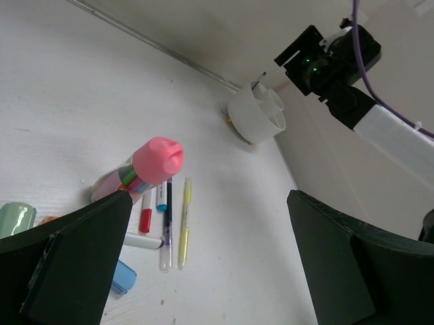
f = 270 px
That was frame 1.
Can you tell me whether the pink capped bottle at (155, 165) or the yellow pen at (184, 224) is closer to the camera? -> Measured from the camera, the closer of the pink capped bottle at (155, 165) and the yellow pen at (184, 224) is the pink capped bottle.
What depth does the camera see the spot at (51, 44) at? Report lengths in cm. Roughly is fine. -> From the look of it, the spot at (51, 44) is 37 centimeters from the camera.
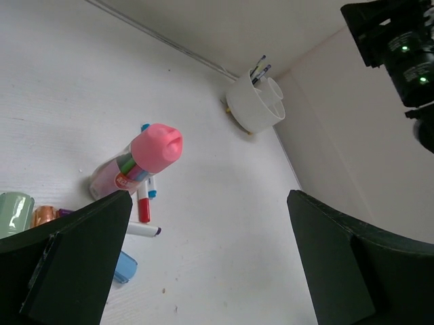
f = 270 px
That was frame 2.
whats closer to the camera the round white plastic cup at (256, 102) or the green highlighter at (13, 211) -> Comparing the round white plastic cup at (256, 102) with the green highlighter at (13, 211), the nearer to the camera is the green highlighter.
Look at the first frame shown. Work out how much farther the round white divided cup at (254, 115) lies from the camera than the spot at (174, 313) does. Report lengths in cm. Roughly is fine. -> The front-to-back separation from the spot at (174, 313) back to the round white divided cup at (254, 115) is 30 centimeters.
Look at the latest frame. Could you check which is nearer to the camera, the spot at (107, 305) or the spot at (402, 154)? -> Looking at the spot at (107, 305) and the spot at (402, 154), what sits nearer the lens is the spot at (107, 305).
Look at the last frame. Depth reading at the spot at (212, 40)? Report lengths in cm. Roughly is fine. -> From where the picture was taken, the spot at (212, 40) is about 70 centimeters away.
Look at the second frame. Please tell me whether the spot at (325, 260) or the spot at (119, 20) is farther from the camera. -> Between the spot at (119, 20) and the spot at (325, 260), the one that lies farther from the camera is the spot at (119, 20).
